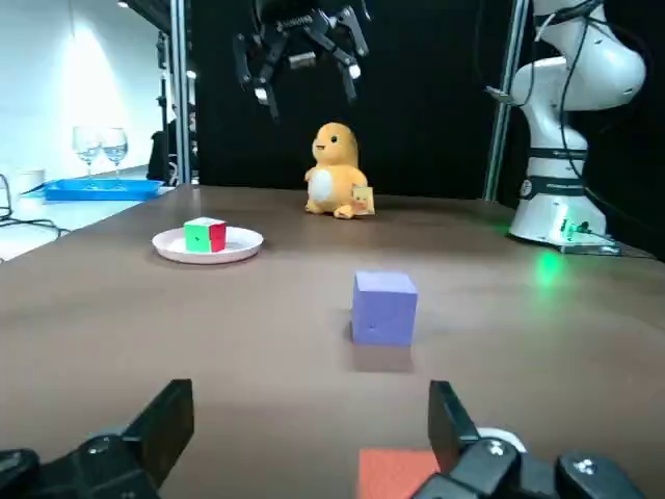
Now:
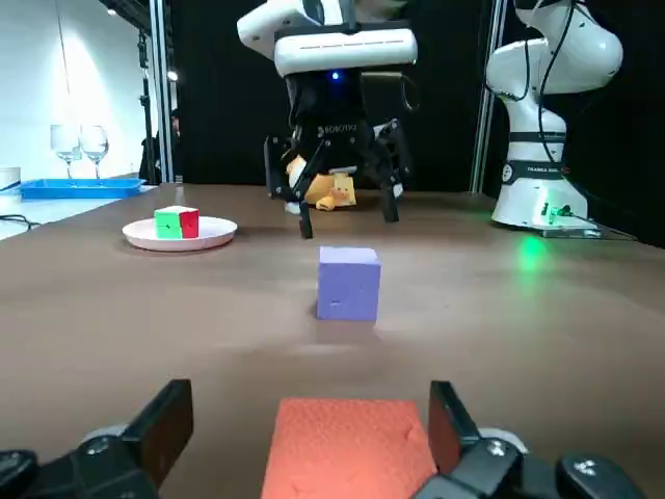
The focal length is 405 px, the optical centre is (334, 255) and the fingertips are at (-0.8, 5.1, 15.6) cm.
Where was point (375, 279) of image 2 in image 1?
[412, 307]
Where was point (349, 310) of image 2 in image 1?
[385, 335]
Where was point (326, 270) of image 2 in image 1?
[364, 297]
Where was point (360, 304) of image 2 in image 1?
[395, 330]
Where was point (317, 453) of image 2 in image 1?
out of view
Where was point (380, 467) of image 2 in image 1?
out of view
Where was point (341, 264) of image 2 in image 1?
[379, 292]
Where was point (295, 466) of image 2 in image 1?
out of view
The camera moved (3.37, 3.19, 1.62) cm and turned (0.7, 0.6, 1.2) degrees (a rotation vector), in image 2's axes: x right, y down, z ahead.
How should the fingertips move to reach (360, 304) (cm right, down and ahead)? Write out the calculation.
Same point in image 1: (395, 330)
Lens distortion: small
With the camera's turn undone = (395, 330) rotated by (-0.7, -0.6, -1.2) degrees = (392, 334)
Parallax in x = 392 - 360 = 32 px
Pixels from centre = 392 - 334 = 58 px
Depth = (focal length · move right - pixels from centre · move ahead) / parallax = (405 · 3.37 - 58 · 1.62) / 32 = (1364.85 - 93.96) / 32 = 1270.89 / 32 = 39.7 cm
Right of the camera = (x - centre x) · depth / focal length = (360 - 334) · 39.7 / 405 = 2.5 cm
Down from the camera = (y - centre y) · depth / focal length = (304 - 255) · 39.7 / 405 = 4.8 cm
Offset = (right, down, depth) - fingertips = (2.5, 4.8, 39.7) - (-0.8, 5.1, 15.6) = (3.3, -0.3, 24.1) cm
Would closing now pinch that exact spot? no
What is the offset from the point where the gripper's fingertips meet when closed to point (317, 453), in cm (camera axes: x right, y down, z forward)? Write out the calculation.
Same point in image 1: out of view, so can't triangulate
Depth by eye ≈ 14.9 cm
Right of the camera = (x - centre x) · depth / focal length = (317 - 334) · 14.9 / 405 = -0.6 cm
Down from the camera = (y - centre y) · depth / focal length = (453 - 255) · 14.9 / 405 = 7.3 cm
Offset = (right, down, depth) - fingertips = (-0.6, 7.3, 14.9) - (-0.8, 5.1, 15.6) = (0.2, 2.2, -0.7) cm
Would closing now pinch that exact spot? no
